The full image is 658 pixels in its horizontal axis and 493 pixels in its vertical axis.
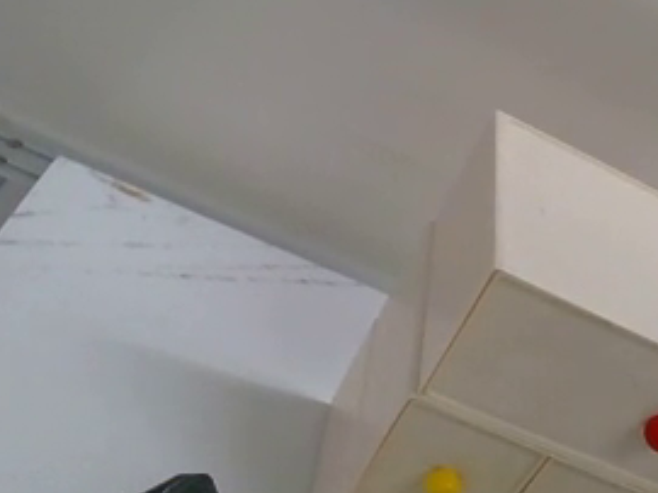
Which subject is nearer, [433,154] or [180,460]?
[180,460]

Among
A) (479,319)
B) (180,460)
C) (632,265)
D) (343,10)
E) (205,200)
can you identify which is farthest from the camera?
(205,200)

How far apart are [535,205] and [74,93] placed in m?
0.441

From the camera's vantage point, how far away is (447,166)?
76.3 centimetres

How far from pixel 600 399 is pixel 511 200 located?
10.5 centimetres

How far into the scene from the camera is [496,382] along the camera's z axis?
42.4 cm

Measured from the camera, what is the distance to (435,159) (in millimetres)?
762

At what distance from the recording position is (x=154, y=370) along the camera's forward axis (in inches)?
24.51

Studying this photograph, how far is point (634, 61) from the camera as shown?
2.292ft

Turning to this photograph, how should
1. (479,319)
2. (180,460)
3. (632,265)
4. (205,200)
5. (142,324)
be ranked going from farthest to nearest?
(205,200), (142,324), (180,460), (632,265), (479,319)

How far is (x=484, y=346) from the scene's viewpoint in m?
0.414

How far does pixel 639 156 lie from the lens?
2.408 feet

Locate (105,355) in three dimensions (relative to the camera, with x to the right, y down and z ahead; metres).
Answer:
(-0.136, 0.069, 0.618)

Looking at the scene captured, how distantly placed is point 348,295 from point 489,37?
22.5 cm

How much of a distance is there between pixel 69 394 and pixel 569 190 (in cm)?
31.1

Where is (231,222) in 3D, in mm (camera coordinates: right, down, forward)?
(-74, -17, 795)

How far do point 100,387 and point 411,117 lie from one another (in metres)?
0.311

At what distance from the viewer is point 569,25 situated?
694 mm

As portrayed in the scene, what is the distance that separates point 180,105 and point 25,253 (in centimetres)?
17.5

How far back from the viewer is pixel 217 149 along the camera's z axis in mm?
787

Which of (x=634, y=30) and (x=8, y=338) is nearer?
(x=8, y=338)

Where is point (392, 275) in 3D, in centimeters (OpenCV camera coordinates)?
(5.4, 2.5, 81.1)
